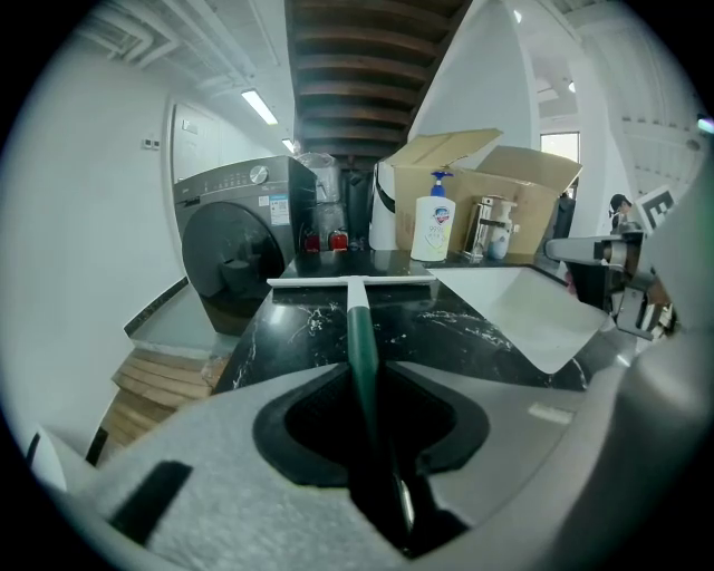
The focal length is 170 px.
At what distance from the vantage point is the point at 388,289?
0.699ft

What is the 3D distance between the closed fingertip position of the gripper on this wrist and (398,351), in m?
0.037

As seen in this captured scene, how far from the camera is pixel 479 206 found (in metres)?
0.377

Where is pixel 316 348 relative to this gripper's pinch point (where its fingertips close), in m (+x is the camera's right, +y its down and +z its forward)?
(-0.047, 0.003, 0.028)

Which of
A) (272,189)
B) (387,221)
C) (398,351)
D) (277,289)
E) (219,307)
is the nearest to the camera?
(398,351)

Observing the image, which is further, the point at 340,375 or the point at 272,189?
the point at 272,189

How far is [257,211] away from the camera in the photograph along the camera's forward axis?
519mm

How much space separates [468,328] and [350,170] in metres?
2.317

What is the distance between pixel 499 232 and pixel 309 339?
21.48 inches

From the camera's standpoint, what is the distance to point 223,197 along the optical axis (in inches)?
18.93

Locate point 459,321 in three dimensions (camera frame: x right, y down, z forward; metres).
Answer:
(0.113, 0.044, 0.176)

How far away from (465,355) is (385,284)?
0.124 metres

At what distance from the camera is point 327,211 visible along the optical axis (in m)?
1.329

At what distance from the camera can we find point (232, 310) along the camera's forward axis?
669mm

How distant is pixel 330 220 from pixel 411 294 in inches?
52.08

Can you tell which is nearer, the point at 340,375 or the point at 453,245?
the point at 340,375

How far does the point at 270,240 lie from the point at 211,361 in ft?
2.243

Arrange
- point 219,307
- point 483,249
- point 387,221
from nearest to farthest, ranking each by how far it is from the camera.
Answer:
1. point 483,249
2. point 219,307
3. point 387,221

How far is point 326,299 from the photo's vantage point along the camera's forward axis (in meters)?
0.190

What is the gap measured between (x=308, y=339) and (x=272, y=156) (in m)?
0.630

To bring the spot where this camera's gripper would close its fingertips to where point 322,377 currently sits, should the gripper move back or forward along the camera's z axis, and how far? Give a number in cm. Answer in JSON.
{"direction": "back", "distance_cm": 2.7}

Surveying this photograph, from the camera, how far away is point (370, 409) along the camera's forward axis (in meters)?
0.084

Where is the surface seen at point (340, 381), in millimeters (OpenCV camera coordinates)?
(-12, 56, 88)

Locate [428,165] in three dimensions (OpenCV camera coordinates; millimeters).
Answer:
(213, -373, 448)

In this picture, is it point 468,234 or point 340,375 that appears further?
point 468,234

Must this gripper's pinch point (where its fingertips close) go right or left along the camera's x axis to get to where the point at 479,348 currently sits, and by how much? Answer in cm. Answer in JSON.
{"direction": "right", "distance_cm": 10.9}

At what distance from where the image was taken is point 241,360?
0.396 feet
